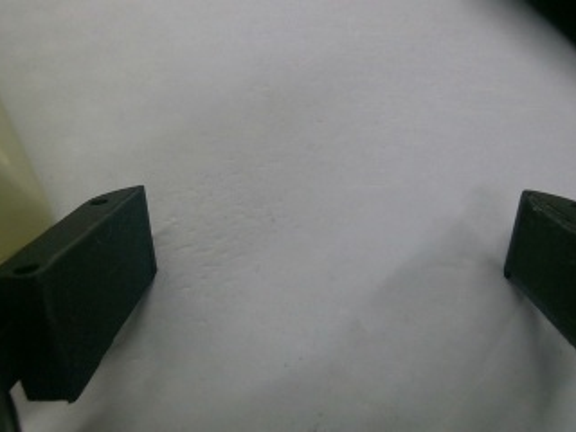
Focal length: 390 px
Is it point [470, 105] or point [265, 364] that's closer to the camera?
point [265, 364]

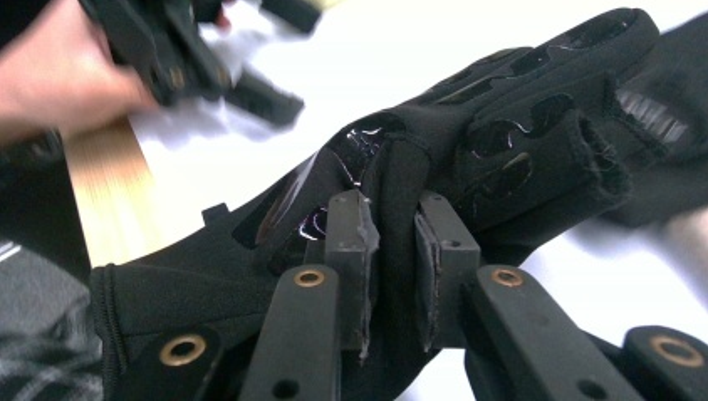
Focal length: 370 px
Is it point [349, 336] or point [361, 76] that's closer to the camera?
point [349, 336]

